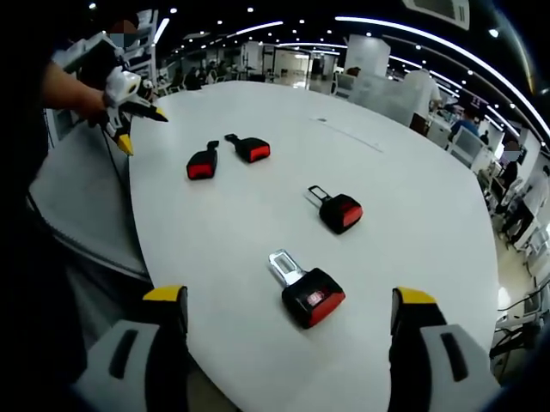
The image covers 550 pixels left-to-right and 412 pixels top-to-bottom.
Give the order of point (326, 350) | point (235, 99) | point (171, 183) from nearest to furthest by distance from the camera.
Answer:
point (326, 350), point (171, 183), point (235, 99)

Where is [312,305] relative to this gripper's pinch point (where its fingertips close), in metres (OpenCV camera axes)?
(0.023, 0.022, 0.018)

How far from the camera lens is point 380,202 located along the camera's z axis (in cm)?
29.0

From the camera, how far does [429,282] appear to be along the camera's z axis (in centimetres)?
18.1

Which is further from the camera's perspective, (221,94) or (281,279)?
(221,94)

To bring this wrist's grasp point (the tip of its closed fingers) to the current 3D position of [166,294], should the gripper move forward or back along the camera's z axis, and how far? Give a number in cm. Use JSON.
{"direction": "back", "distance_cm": 4.7}

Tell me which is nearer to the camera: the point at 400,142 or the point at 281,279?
the point at 281,279

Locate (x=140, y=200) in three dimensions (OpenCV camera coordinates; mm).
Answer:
(-254, -18, 255)

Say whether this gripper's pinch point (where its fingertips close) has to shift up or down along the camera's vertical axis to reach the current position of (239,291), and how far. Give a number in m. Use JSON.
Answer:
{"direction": "down", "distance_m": 0.024}

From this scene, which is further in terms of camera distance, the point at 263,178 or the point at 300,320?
the point at 263,178

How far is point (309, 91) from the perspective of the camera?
1.10m

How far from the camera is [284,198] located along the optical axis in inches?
10.98

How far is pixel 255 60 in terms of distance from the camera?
4478 mm

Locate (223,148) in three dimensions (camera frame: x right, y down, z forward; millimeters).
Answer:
(-131, -140, 382)

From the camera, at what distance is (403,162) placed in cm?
42.3

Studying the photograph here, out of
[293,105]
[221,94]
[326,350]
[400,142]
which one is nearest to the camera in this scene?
[326,350]

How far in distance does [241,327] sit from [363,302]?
13.4cm

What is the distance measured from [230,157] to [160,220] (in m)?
0.19

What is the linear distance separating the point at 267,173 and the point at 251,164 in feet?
0.15

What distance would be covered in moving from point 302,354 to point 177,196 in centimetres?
28.6

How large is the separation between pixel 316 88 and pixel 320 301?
587.6cm

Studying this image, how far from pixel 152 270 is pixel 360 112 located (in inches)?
40.44

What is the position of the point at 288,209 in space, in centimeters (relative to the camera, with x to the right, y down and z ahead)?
(1.0, -0.1, 26.2)

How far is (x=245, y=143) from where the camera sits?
340mm

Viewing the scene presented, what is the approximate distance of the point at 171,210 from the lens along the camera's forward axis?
0.24 metres

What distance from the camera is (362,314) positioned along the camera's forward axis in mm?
160

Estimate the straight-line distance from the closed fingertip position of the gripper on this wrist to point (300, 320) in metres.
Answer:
0.05
